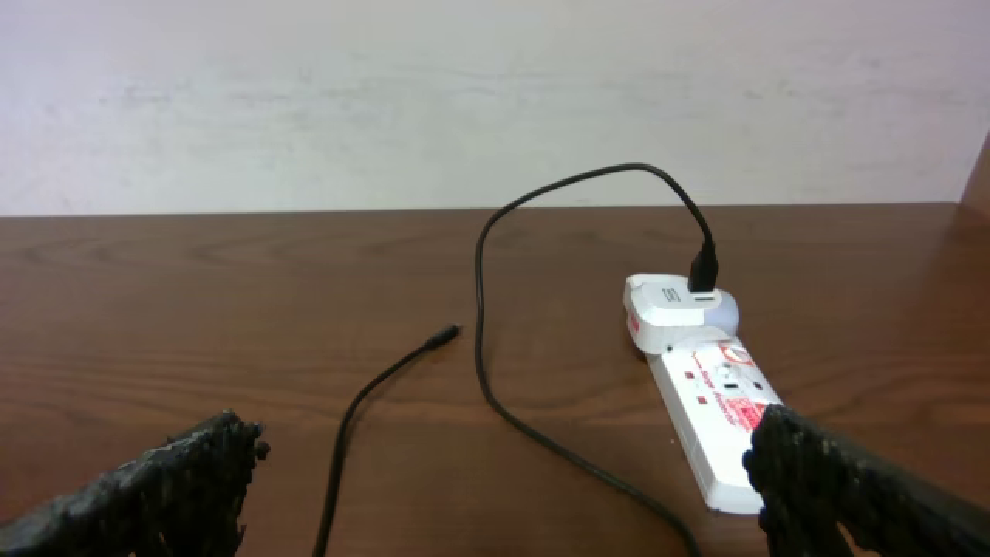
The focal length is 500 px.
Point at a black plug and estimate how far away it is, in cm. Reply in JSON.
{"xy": [703, 277], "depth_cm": 34.0}
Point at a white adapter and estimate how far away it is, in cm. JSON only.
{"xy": [682, 322], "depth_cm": 33.0}
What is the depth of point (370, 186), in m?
0.609
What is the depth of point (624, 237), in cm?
54.3
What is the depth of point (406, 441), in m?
0.315
